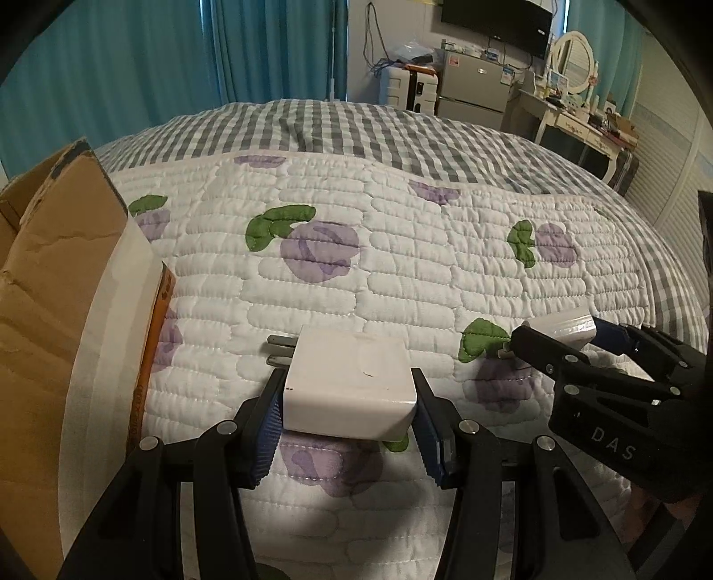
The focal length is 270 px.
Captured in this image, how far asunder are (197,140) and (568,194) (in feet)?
1.28

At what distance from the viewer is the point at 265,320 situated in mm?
145

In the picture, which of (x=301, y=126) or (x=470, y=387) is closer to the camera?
(x=470, y=387)

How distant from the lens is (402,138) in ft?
0.81

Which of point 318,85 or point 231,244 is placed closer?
point 231,244

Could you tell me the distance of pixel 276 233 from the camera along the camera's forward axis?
164 mm

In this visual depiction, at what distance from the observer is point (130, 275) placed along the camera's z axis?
0.349 ft

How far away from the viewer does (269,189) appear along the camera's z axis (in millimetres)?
179

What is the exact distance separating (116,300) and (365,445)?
13.9 centimetres

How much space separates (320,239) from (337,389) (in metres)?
0.10

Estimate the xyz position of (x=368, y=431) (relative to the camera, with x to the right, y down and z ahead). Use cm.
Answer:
(0.9, 5.1, 10.3)

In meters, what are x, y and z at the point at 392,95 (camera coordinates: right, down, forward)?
(0.245, -1.096, 1.114)

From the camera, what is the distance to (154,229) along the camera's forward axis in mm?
166

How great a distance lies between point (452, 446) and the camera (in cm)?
7.2

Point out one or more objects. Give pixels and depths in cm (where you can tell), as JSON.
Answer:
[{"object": "dressing table", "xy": [575, 120]}, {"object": "cardboard box", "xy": [48, 285]}, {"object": "white square charger", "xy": [350, 383], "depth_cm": 10.2}, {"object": "small fridge", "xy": [472, 84], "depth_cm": 99.4}]

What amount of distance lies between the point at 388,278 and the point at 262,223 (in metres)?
0.09

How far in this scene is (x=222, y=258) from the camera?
0.15 metres

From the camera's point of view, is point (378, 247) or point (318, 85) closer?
point (378, 247)
